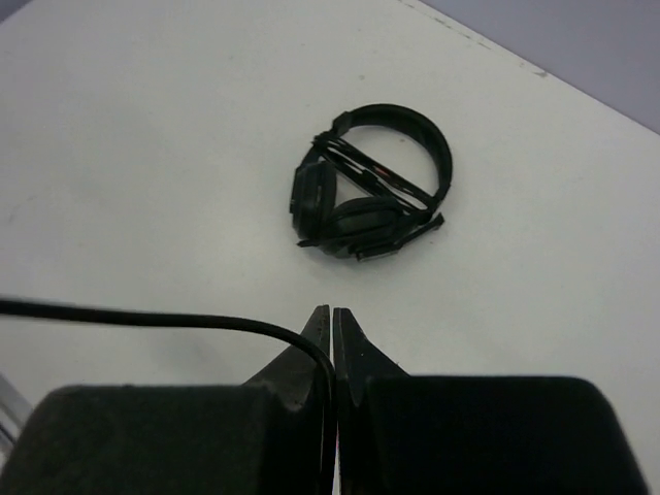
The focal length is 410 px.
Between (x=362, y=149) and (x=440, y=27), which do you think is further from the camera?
(x=440, y=27)

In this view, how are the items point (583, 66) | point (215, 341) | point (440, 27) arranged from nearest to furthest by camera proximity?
point (215, 341) → point (583, 66) → point (440, 27)

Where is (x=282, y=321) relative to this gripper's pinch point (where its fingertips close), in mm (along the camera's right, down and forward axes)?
(-55, 53, 286)

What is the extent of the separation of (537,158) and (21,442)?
551 millimetres

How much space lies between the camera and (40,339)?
432mm

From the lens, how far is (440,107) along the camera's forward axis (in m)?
0.519

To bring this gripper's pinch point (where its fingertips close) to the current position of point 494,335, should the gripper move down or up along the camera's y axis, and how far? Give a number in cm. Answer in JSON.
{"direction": "down", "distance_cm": 6.7}

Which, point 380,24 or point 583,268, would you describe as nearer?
point 583,268

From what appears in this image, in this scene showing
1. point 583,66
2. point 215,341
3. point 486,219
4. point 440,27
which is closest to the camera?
point 215,341

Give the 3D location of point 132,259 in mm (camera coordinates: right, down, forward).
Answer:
(-231, 10, 459)

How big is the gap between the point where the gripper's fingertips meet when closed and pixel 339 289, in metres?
0.297

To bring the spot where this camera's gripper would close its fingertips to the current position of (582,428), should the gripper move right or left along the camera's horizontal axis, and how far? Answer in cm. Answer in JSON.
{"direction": "right", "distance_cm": 2.1}

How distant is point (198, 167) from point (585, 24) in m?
0.485

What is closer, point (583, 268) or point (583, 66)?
point (583, 268)

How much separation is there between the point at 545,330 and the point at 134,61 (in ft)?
2.023

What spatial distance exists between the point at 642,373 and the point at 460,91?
0.385m

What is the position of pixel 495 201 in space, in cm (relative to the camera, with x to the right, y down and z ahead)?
(18.9, -5.7, 47.6)

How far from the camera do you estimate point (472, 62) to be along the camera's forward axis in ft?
1.776

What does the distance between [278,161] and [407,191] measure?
0.166 m

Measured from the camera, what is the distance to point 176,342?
0.429 metres

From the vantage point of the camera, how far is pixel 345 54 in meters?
0.548

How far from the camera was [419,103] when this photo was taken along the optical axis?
0.521 metres

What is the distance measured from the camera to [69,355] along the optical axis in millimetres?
426

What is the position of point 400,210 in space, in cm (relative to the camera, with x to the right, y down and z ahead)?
(6.7, -4.0, 41.4)

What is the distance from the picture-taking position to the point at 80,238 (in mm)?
468

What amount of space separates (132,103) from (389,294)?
41.3 cm

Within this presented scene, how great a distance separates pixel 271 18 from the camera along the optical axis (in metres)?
0.570
